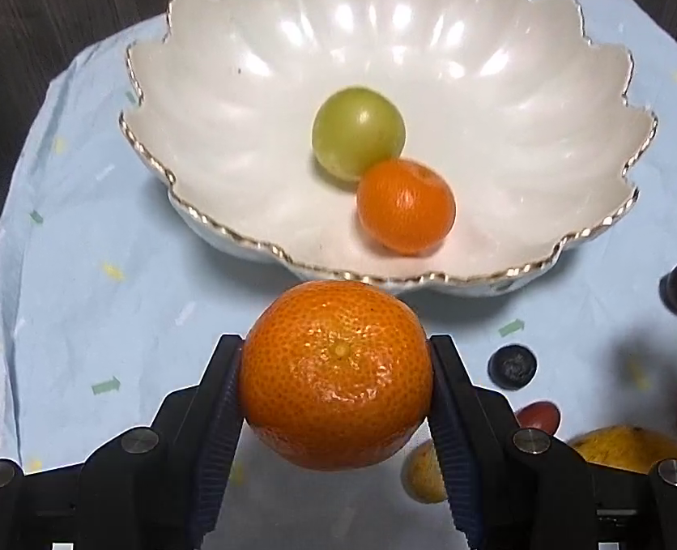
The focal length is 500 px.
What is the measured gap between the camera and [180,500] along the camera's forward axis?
0.068 metres

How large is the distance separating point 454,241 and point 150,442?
19.5cm

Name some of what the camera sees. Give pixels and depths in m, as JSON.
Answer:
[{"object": "mandarin", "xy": [338, 373], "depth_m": 0.097}]

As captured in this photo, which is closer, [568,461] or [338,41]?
[568,461]

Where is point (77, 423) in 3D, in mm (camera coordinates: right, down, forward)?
(-118, 70, 199)

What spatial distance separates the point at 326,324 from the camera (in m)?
0.102

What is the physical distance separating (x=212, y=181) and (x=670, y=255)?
26.1cm

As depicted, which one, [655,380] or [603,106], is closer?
[655,380]

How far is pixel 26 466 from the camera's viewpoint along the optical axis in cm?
18.4

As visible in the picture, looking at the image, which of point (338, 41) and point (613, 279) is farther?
point (338, 41)

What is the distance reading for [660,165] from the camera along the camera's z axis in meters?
0.278

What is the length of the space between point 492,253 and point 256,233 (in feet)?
0.372

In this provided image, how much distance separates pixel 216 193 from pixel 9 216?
139mm

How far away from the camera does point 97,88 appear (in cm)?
31.6

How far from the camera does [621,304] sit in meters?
0.230

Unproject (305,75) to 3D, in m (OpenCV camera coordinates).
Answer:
(-0.022, -0.132, 0.313)

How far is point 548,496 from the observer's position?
0.064 metres

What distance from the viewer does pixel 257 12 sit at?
298 millimetres
